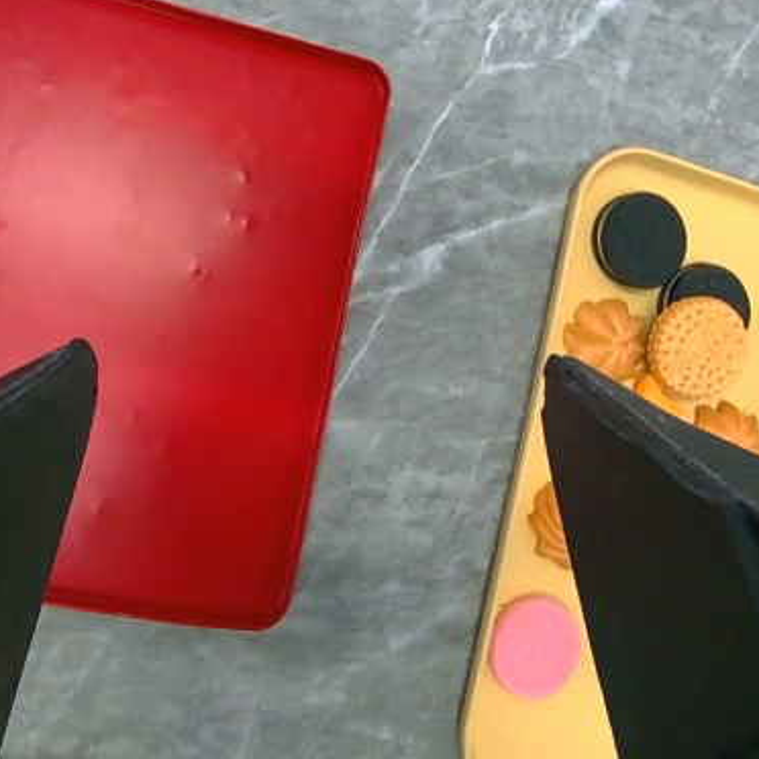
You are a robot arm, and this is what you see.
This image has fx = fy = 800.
To bring the orange-brown cookie at 698,339 and the gripper together by moving only the orange-brown cookie at 698,339, which way should it go in the camera view: right or left?
Left.

Relative to the orange flower cookie at 602,335, is the camera's pointing error a rightward one?
No.

